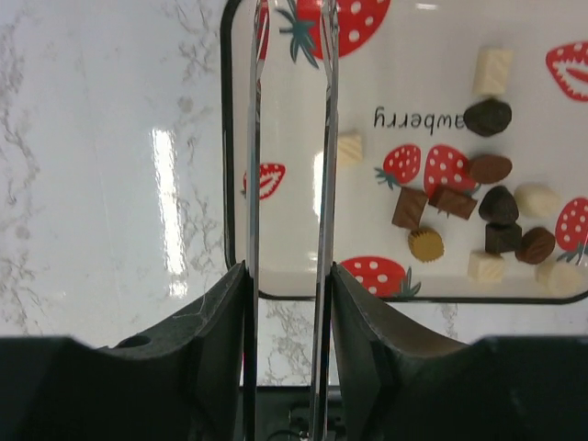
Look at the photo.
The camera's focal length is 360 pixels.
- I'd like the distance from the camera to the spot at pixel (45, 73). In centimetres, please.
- 29.1 cm
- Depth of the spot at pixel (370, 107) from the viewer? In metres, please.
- 0.299 m
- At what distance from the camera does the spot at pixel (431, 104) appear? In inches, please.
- 11.8 in
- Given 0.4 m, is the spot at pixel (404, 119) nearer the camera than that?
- yes
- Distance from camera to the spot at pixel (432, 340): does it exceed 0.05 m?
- yes
